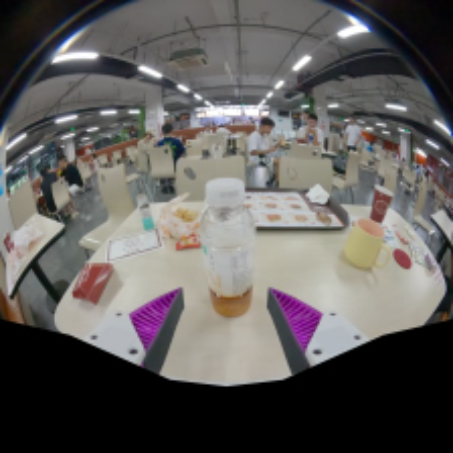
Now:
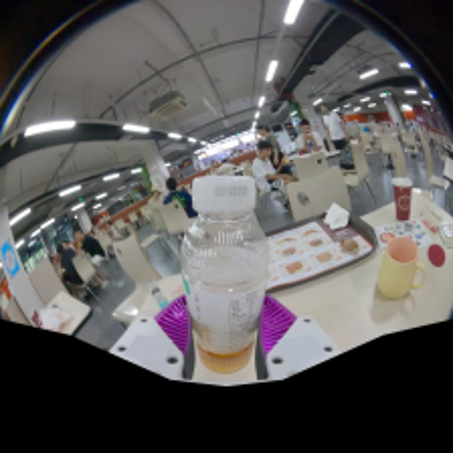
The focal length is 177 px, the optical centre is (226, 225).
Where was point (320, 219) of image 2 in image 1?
[302, 192]
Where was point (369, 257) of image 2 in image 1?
[339, 231]
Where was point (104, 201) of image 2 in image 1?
[93, 135]
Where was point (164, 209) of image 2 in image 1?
[153, 151]
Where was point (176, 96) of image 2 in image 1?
[201, 53]
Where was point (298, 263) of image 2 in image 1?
[277, 215]
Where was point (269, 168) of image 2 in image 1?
[265, 144]
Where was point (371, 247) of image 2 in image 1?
[342, 225]
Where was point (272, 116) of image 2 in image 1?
[283, 101]
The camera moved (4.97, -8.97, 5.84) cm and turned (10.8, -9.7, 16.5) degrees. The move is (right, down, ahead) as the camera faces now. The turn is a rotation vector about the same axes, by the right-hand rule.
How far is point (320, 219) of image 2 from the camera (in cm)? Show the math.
Match in image 1: (302, 192)
Lens distortion: too large to triangulate
Estimated depth ≈ 58.0 cm
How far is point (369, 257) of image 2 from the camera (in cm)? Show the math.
Match in image 1: (339, 231)
Lens distortion: too large to triangulate
Estimated depth ≈ 32.3 cm
